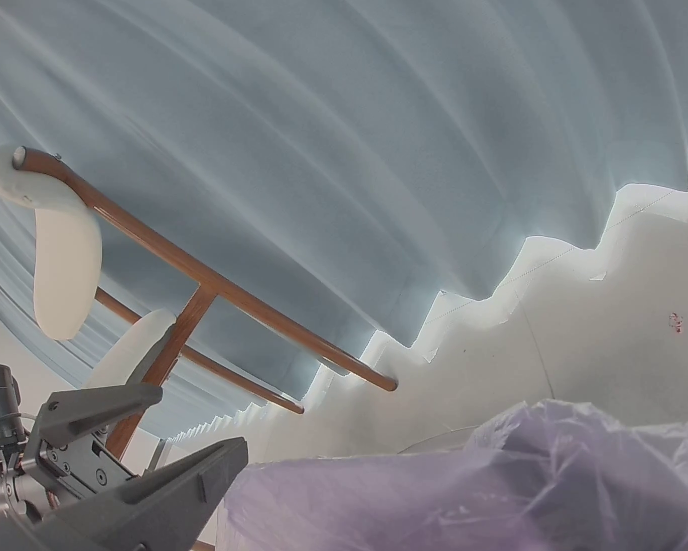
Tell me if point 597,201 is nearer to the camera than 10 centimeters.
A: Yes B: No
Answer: B
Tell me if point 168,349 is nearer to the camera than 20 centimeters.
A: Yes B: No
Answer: B
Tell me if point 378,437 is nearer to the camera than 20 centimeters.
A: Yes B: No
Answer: B
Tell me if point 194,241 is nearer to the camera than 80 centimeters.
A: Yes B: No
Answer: A
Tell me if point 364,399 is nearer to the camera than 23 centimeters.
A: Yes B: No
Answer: B
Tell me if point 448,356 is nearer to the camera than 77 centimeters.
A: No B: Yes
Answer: B
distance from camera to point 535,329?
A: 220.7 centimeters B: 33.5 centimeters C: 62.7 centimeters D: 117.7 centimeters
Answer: B
